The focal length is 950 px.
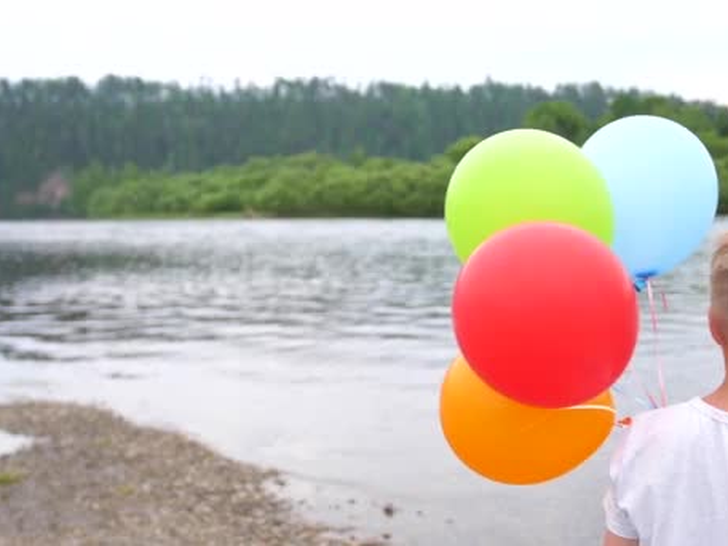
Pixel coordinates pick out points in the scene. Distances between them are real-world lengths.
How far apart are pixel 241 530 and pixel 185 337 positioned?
502 inches

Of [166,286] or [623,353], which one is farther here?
[166,286]

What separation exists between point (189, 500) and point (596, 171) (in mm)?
6177

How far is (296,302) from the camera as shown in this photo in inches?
1062

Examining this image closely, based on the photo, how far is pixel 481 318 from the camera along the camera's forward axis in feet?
7.75

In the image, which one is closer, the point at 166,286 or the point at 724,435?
the point at 724,435

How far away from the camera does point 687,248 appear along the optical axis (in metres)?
3.20

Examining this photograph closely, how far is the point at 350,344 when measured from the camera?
18.3m

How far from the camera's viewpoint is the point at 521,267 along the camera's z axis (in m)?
2.32

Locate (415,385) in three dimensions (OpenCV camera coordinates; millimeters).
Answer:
(750, 1626, 13693)

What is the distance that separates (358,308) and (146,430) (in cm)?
1418

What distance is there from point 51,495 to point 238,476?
1.70 metres

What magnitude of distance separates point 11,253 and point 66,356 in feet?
154

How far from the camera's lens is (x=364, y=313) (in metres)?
23.8

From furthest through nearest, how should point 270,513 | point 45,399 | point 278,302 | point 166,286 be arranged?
point 166,286, point 278,302, point 45,399, point 270,513

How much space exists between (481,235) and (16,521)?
234 inches

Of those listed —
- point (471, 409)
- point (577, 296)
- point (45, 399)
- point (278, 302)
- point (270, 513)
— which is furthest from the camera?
point (278, 302)

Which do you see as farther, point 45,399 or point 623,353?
point 45,399

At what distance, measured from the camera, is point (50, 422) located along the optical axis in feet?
36.9

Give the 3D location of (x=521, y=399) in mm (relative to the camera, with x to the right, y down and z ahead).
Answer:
(424, 342, 2555)

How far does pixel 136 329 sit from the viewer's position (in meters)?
21.6

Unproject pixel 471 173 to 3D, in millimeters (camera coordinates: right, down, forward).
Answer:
(328, -304, 2884)

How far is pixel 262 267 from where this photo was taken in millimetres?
41984
